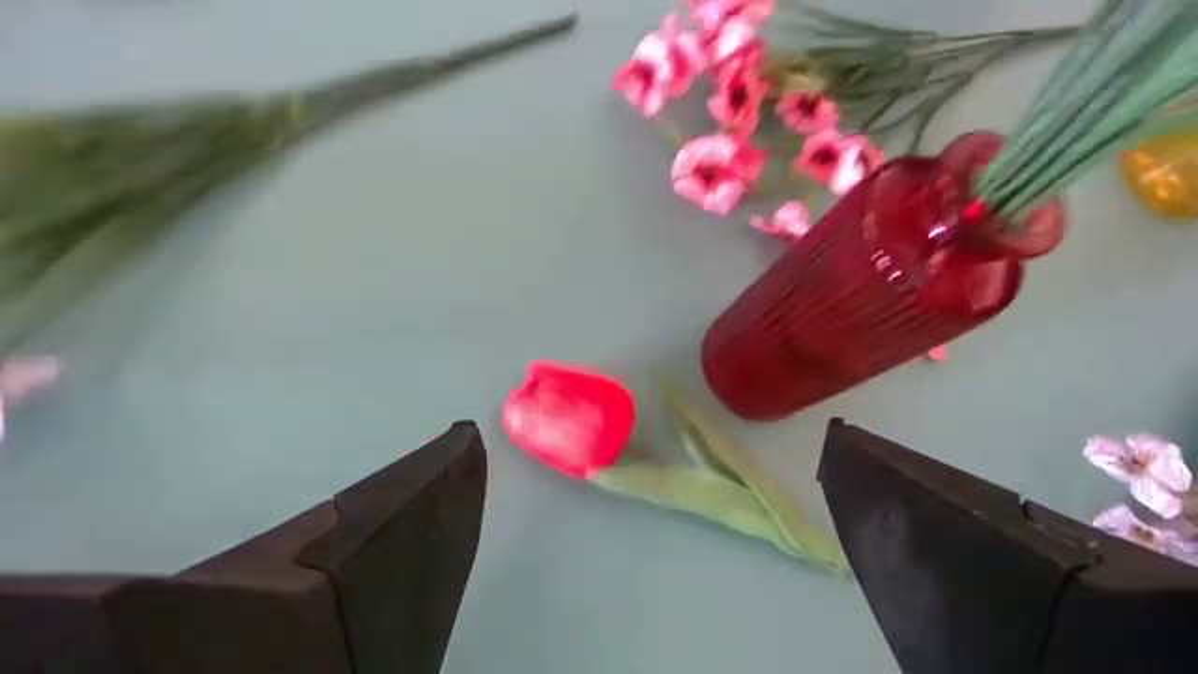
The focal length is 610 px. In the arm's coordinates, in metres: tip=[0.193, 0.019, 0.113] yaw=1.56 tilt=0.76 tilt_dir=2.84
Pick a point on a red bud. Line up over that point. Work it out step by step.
Red bud: pixel (569, 412)
Where the gripper would land: (544, 515)
Error right in the picture ≈ 0.005 m
Error up in the picture ≈ 0.033 m
Picture right, in the arm's axes = (cos(yaw), sin(yaw)) = (cos(1.56), sin(1.56)) = (0.011, 1.000)
Picture up, in the arm's axes = (-sin(yaw), cos(yaw)) = (-1.000, 0.011)
Move = error right × picture right + error up × picture up = 0.005 × (0.011, 1.000) + 0.033 × (-1.000, 0.011) = (-0.033, 0.005) m
Target = tip + move = (0.193, 0.019) + (-0.033, 0.005) = (0.160, 0.024) m
Length of the move = √((-0.033)² + 0.005²) = 0.033 m
Lined up before moving (within 0.02 m)? 0.033 ≥ 0.02, so no
